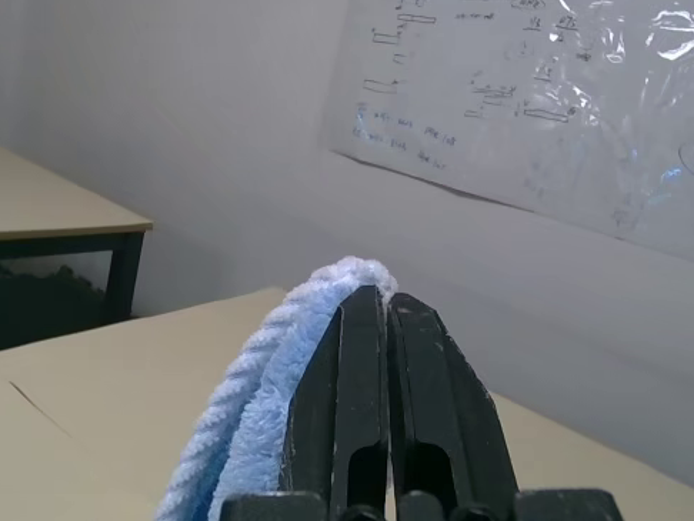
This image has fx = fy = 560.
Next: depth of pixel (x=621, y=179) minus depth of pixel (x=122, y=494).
~0.527 m
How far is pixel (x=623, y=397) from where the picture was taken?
~1.082 m
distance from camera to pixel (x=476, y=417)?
~0.086 m
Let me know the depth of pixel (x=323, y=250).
~1.392 m
